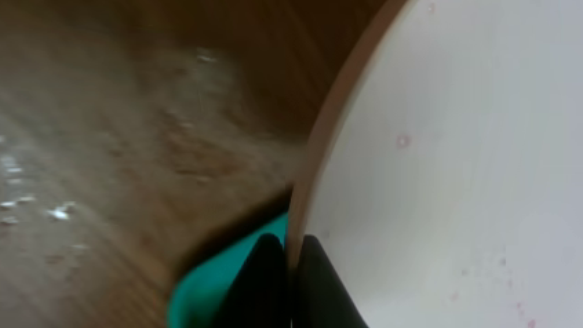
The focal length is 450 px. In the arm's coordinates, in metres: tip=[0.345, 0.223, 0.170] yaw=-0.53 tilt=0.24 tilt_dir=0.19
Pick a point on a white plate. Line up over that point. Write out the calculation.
White plate: pixel (448, 166)
Where the gripper would land: (230, 68)
Offset right in the image ≈ 0.038 m
Offset up in the image ≈ 0.016 m (as if seen from straight overhead; perspective puts the point's pixel below the landing spot)
Image right, in the arm's axes = (cos(yaw), sin(yaw)) = (cos(-0.53), sin(-0.53)) = (0.863, -0.506)
Image up, in the arm's axes = (-sin(yaw), cos(yaw)) = (0.506, 0.863)
Move = offset right × image right + offset up × image up = 0.038 × (0.863, -0.506) + 0.016 × (0.506, 0.863) = (0.041, -0.005) m
New position = tip + move = (0.345, 0.223) + (0.041, -0.005) = (0.386, 0.218) m
Distance to move = √(0.041² + (-0.005)²) = 0.041 m
Lined up before moving (within 0.02 m)? 0.041 ≥ 0.02, so no
